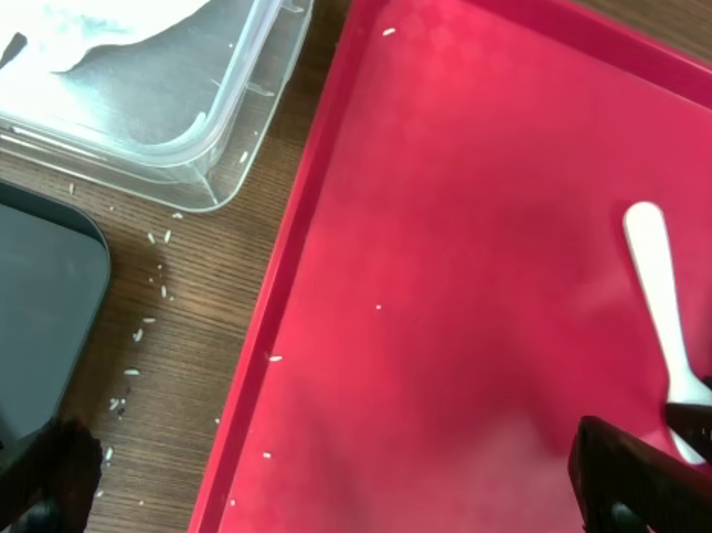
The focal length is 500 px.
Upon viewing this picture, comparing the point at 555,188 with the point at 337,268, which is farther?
the point at 555,188

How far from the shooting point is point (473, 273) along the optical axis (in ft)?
0.88

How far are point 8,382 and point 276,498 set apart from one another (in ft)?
0.44

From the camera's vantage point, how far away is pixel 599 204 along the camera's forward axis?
28.7 cm

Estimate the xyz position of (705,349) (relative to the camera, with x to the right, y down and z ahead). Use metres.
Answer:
(0.208, 0.050, 0.302)

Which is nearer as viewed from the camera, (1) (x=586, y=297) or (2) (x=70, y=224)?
(2) (x=70, y=224)

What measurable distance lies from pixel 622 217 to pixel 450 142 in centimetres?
11.2

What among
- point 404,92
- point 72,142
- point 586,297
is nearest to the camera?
point 72,142

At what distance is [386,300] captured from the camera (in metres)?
0.26

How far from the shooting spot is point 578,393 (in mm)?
281

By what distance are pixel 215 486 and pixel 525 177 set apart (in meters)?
0.22

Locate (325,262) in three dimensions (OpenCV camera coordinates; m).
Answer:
(-0.016, -0.002, 0.249)

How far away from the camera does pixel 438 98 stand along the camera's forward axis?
0.27m

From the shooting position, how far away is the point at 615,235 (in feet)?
0.95

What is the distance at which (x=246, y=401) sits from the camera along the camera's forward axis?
0.23 m

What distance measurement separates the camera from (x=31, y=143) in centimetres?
21.6

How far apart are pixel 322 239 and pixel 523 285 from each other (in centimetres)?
11.4
